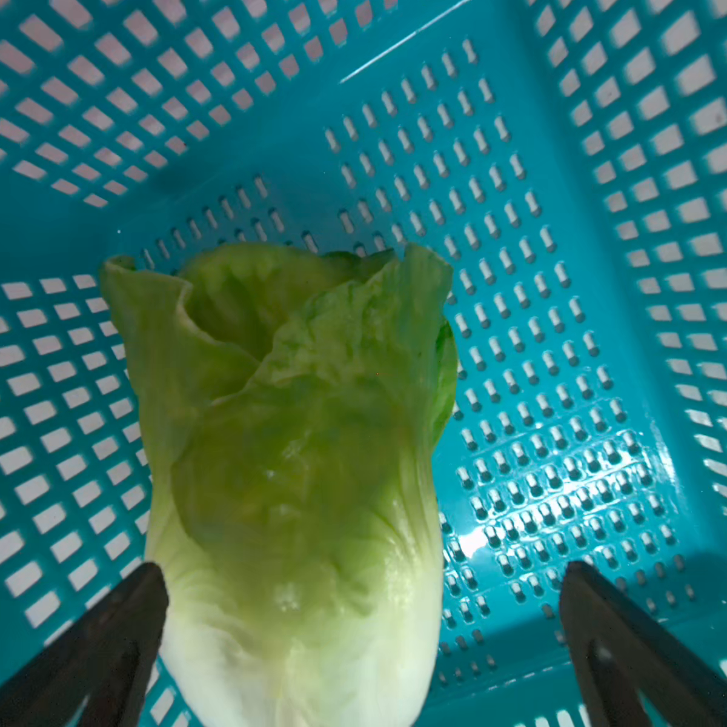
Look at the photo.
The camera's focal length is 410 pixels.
what's the in-plane offset to the lettuce at 293,453 from the tool tip's line
[centimetres] Reply in plain English.
You point straight at the lettuce at 293,453 after moving 1.6 centimeters left and 2.3 centimeters up.
how far forward must the claw go to be level with the lettuce at 293,453
[centimetres] Reply in plain English.
The forward distance from the fingertips along the gripper's pointing direction to the lettuce at 293,453 is 1.9 centimeters.
